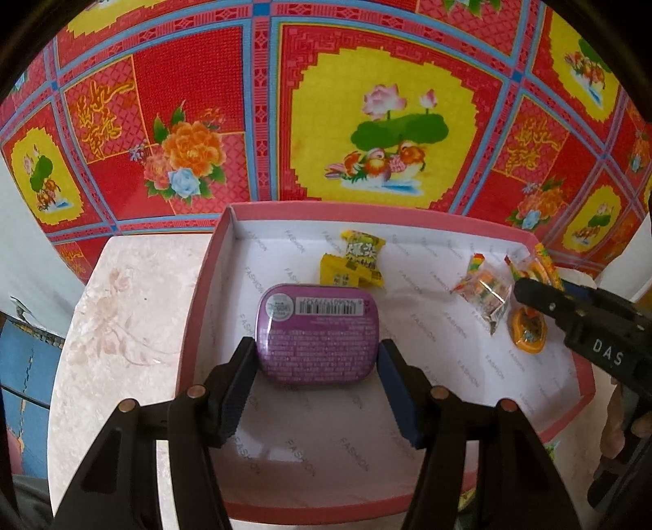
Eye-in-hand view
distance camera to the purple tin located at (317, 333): 11.0 cm
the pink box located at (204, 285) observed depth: 12.3 cm
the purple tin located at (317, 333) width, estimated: 5.8 cm
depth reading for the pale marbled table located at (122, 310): 13.3 cm
